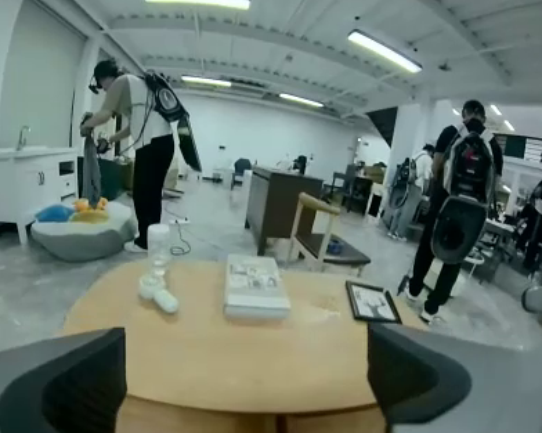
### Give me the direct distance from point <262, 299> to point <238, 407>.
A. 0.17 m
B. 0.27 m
B.

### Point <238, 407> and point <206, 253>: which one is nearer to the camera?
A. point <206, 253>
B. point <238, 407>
B.

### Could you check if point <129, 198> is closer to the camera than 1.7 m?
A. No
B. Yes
A.

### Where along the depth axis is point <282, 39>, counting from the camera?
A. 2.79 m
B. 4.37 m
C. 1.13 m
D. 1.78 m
A.

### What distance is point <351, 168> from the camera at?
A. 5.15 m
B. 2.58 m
A.

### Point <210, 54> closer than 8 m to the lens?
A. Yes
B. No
A.

